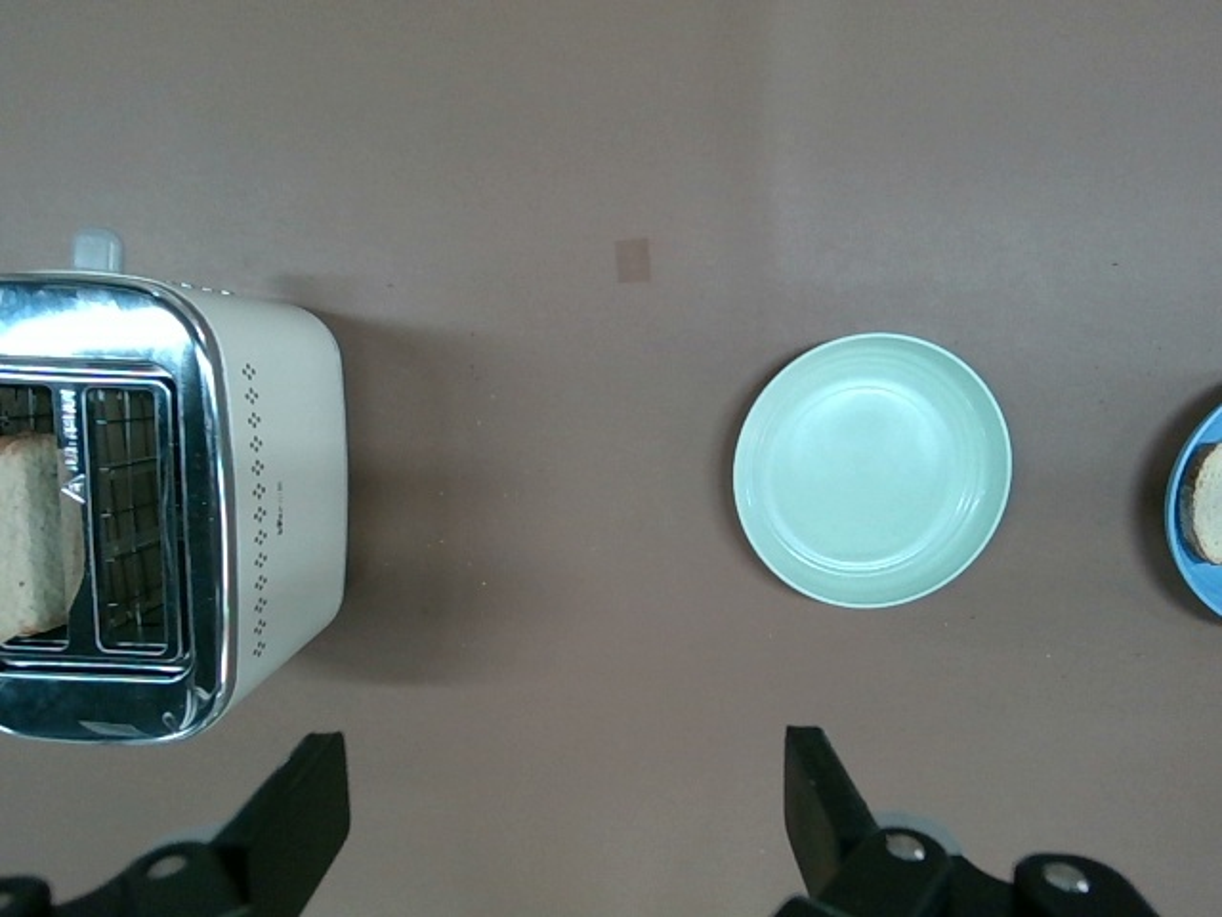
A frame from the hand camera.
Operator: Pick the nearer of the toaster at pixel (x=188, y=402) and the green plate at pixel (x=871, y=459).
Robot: The toaster.
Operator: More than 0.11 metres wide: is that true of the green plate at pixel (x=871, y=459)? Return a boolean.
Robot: True
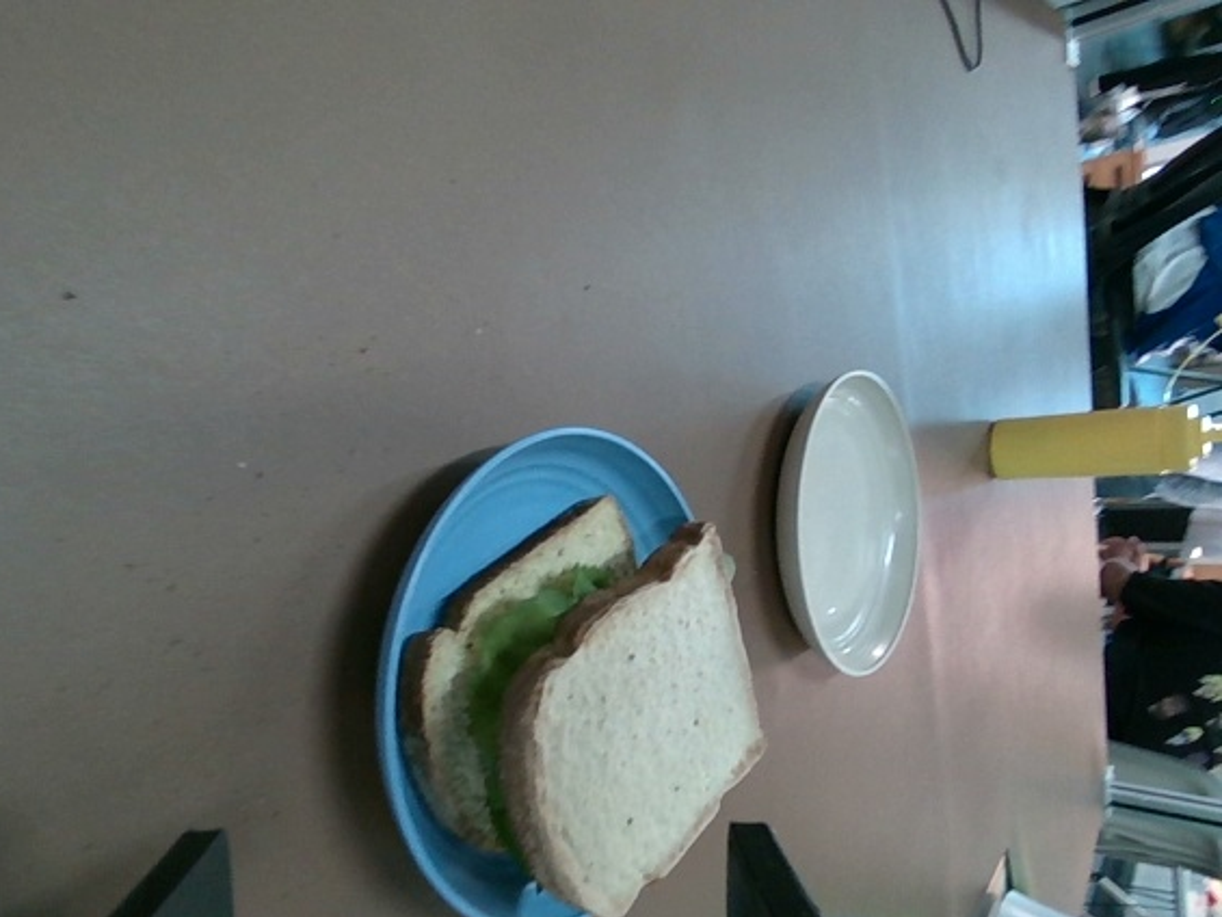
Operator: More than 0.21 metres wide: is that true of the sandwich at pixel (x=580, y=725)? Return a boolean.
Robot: False
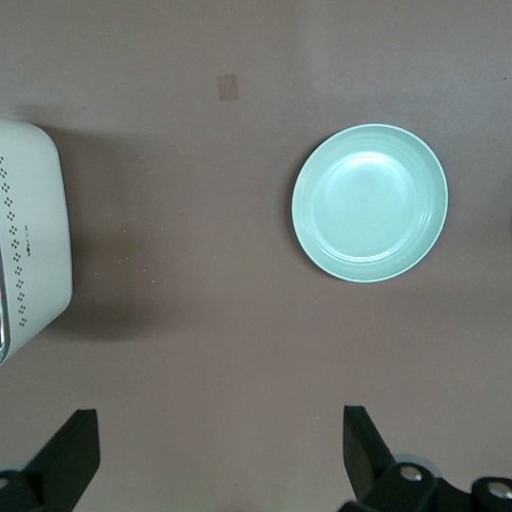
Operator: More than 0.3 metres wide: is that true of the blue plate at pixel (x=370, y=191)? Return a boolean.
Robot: False
